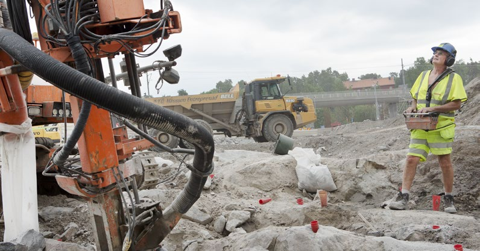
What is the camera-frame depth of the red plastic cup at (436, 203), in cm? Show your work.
Opposite edges: (436, 194), (436, 210)
Physical size across the view ≈ 17.7 cm
Apparent size = 210 − 194 = 16 px
Focal length ≈ 440 px
Distance = focal length × physical size ÷ apparent size = 440 × 17.7 ÷ 16 = 486.8 cm
